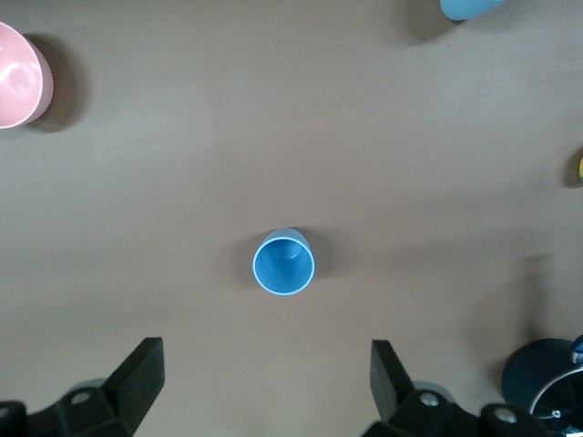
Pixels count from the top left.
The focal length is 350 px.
Q1. How far away from the viewer does the spot at pixel column 286, row 229 sit?
A1. Approximately 20.7 inches

Q2. between the spot at pixel column 426, row 177 and the spot at pixel column 177, row 381 which is further from camera
A2. The spot at pixel column 177, row 381

Q3. How far away from the viewer does the spot at pixel column 200, row 333 sit?
A3. Approximately 23.1 inches

Q4. From the camera's point of view, which is nearer: the spot at pixel column 484, row 397 or the spot at pixel column 68, row 74?
A4. The spot at pixel column 68, row 74

Q5. What's the depth to the spot at pixel column 130, row 115?
A5. Approximately 20.2 inches

Q6. For the log: distance between the spot at pixel column 484, row 397 and the spot at pixel column 68, row 74?
A6. Approximately 32.8 inches

